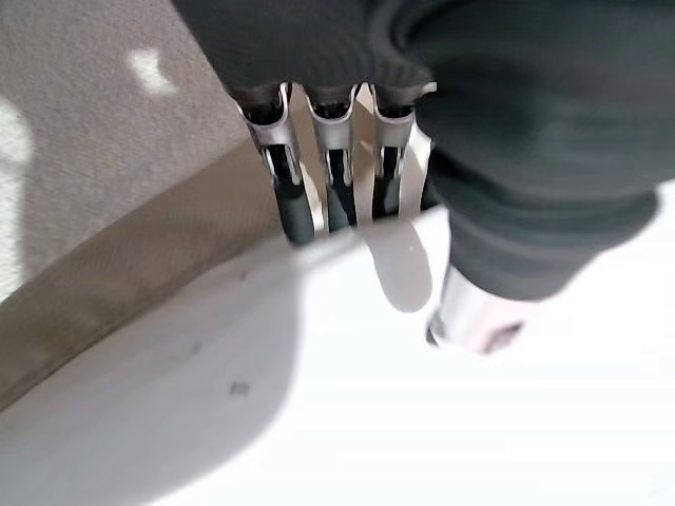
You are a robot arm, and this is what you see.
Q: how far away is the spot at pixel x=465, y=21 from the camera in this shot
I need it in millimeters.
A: Looks like 67 mm.
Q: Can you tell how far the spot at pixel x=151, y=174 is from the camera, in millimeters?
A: I'd estimate 222 mm.
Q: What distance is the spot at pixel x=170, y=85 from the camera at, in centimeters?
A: About 23.1 cm from the camera.
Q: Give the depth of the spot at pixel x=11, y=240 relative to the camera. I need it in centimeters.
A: It's 20.5 cm away.
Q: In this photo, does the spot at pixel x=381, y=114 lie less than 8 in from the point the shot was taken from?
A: Yep
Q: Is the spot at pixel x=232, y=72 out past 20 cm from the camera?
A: Nope
